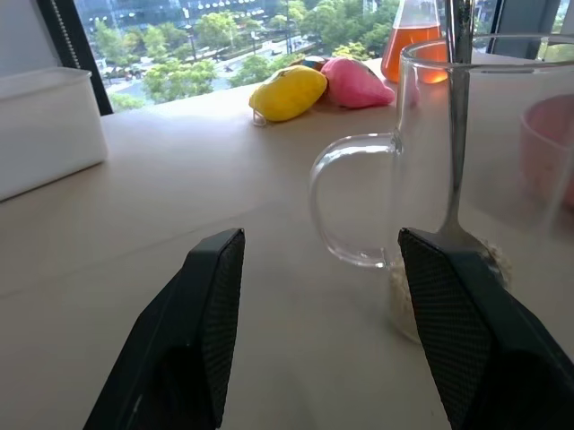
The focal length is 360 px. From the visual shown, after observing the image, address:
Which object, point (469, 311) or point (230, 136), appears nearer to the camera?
point (469, 311)

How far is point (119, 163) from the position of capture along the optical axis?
0.36 meters

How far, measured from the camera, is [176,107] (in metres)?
0.53

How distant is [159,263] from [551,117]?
0.664ft

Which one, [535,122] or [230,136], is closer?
[535,122]

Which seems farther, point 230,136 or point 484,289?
point 230,136

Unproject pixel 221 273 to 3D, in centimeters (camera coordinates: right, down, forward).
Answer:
(-1.5, 1.3, 7.5)

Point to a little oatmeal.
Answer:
(401, 300)

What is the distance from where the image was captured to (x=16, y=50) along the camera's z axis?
0.57 meters

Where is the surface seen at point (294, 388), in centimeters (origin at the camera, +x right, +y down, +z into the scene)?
(0.0, 6.5, 13.1)

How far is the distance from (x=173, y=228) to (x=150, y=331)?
0.20 metres

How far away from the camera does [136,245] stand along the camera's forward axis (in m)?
0.24

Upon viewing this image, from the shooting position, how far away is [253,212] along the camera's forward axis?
25.3 cm

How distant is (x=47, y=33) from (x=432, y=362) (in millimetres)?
741

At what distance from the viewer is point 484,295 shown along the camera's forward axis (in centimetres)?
6.6

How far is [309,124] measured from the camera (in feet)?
1.35

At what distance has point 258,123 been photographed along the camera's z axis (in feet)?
1.42

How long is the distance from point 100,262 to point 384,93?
370 mm
